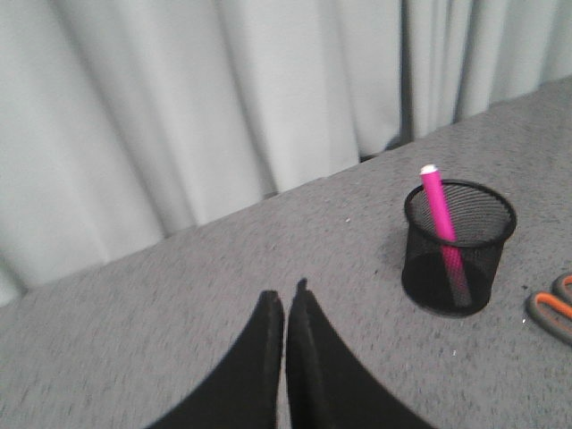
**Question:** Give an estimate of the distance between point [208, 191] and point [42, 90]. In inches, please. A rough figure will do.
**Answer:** That's roughly 8 inches.

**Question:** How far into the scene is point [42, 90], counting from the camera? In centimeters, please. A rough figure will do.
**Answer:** Roughly 36 centimeters.

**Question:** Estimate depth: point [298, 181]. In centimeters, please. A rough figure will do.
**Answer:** About 58 centimeters from the camera.

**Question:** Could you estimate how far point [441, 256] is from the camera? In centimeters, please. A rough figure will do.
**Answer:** It's about 37 centimeters away.

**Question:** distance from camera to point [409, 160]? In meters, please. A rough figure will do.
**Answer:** I'd say 0.60 meters.

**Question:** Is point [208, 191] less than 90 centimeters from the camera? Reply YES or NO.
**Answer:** YES

